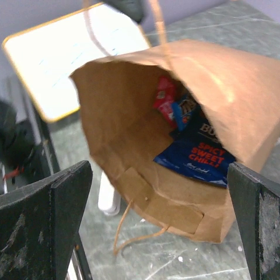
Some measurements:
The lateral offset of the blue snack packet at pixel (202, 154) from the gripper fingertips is 0.064 m to the right.
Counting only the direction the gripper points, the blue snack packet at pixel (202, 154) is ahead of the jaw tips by 0.163 m.
